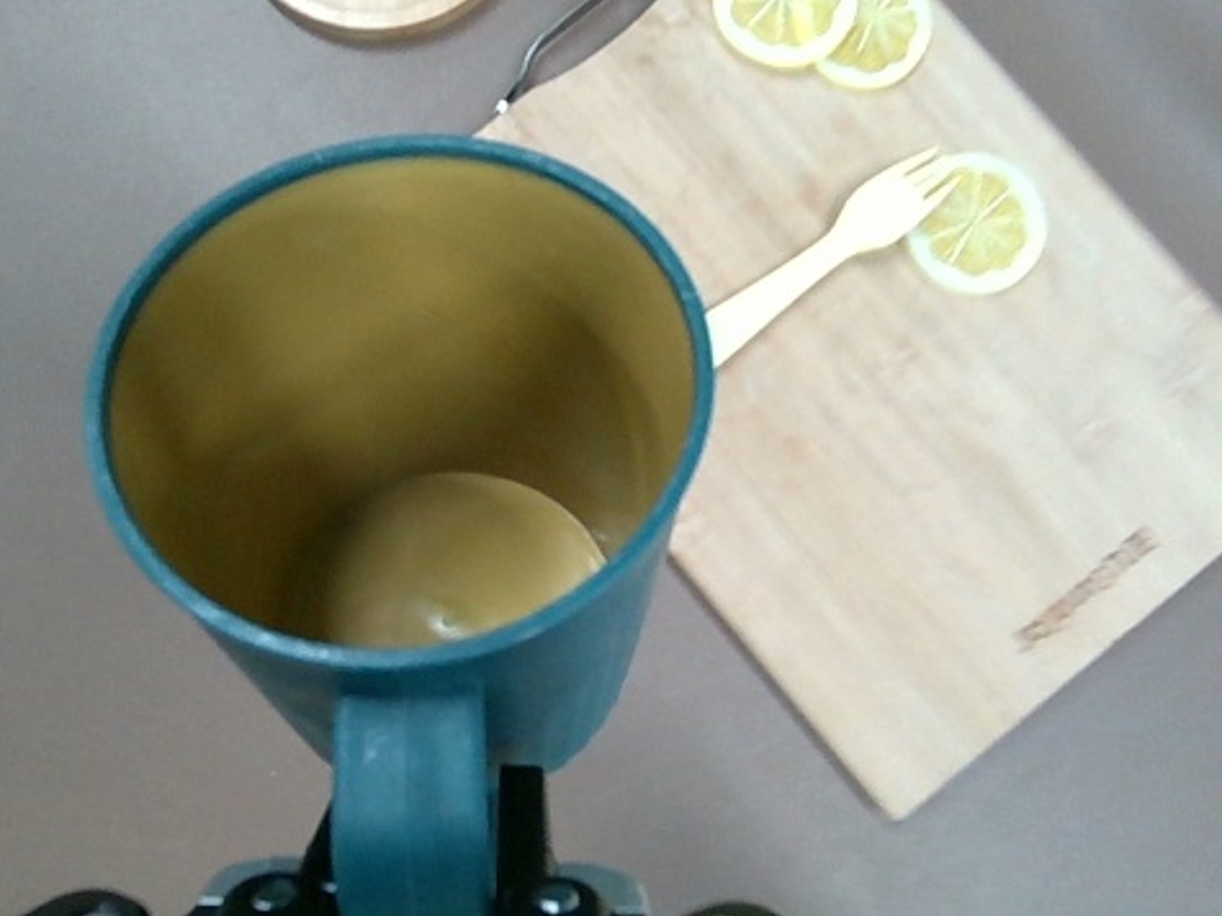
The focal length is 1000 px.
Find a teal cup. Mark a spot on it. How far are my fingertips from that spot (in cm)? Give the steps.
Where the fingertips would meet: pixel (441, 861), depth ≈ 16.4 cm
Teal cup: pixel (384, 317), depth ≈ 17.3 cm
Forward = object depth − fingertip depth = 17.3 − 16.4 = 0.9 cm
Right of the fingertips ≈ -1.0 cm
Down from the fingertips ≈ -9.1 cm
Total distance = √(forward² + right² + down²) = √(0.9² + (-1.0)² + (-9.1)²) = 9.2 cm
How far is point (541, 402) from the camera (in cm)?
18.6
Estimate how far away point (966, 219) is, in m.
0.416
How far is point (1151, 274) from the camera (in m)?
0.417
